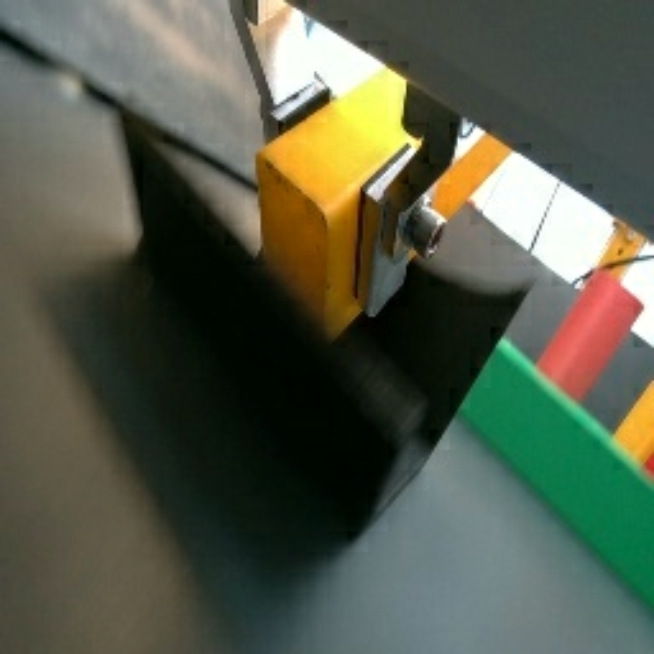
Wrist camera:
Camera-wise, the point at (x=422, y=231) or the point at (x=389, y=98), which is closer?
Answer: The point at (x=422, y=231), I think.
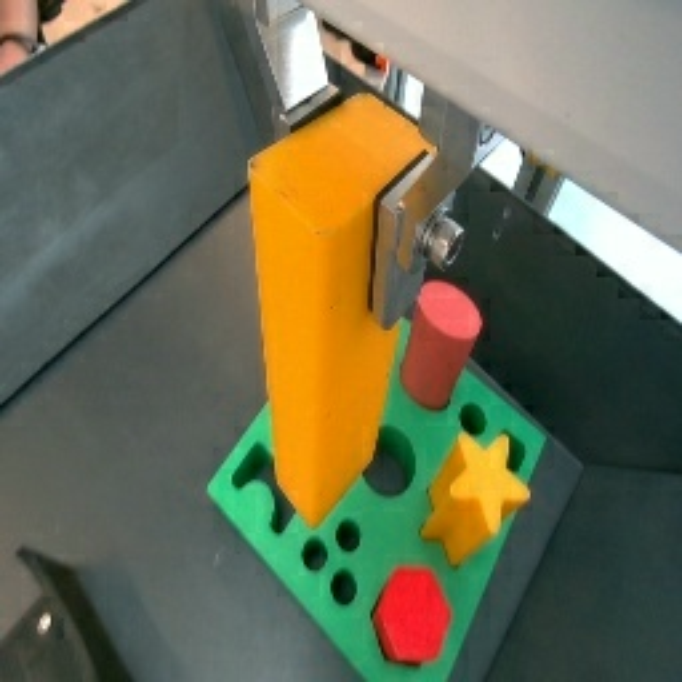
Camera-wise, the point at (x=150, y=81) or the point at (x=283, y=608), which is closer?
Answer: The point at (x=283, y=608), I think.
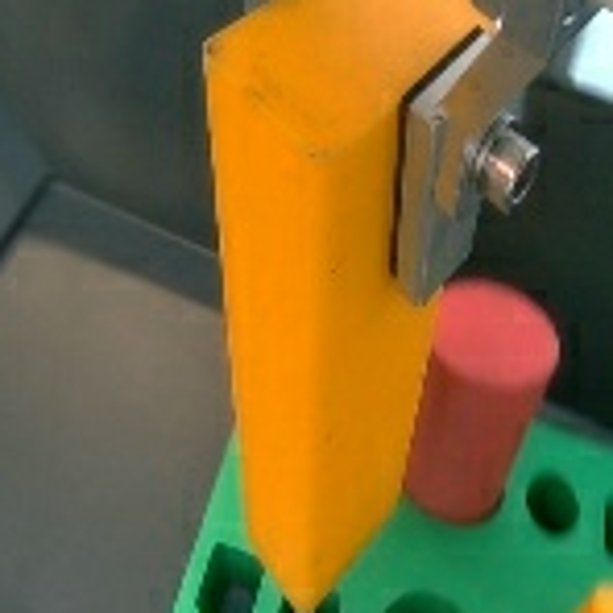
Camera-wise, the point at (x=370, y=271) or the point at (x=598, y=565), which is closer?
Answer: The point at (x=370, y=271), I think.
